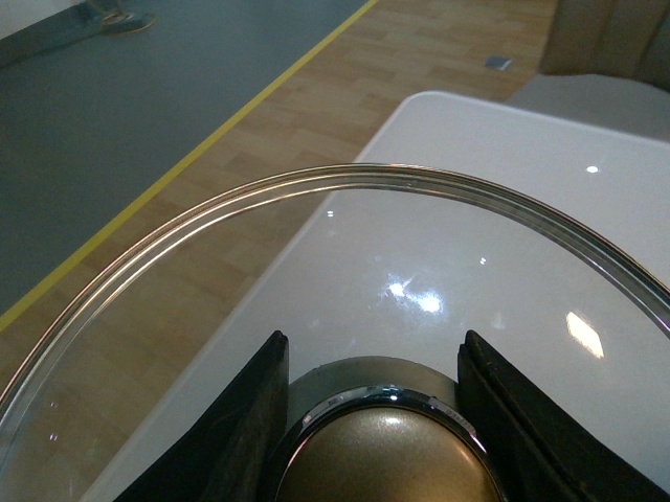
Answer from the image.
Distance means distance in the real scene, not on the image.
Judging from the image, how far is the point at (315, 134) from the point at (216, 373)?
1.560 meters.
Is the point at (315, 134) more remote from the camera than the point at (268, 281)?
Yes.
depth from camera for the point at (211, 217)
0.162 meters.
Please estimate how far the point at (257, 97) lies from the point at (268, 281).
1.763 meters.
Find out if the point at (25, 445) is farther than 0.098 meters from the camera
Yes.
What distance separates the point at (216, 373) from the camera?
0.383 meters.
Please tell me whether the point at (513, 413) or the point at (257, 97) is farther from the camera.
The point at (257, 97).
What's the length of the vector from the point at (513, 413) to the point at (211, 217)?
0.127 meters.
